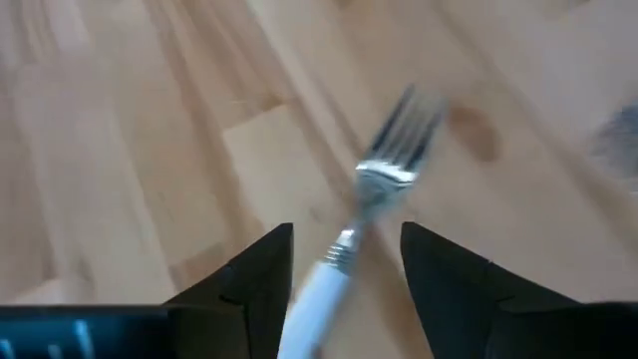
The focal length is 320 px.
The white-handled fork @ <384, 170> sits 14.6 centimetres from the camera.
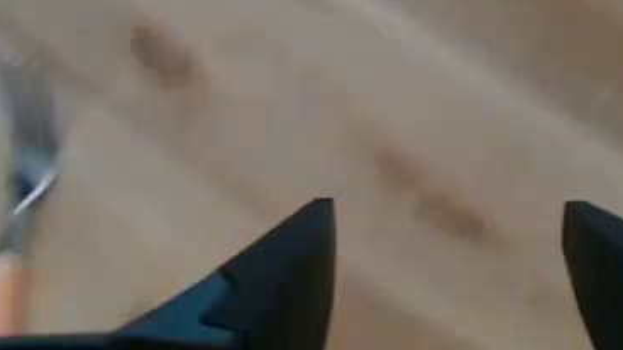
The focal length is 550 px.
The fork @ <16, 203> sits 27.6 centimetres from the camera.
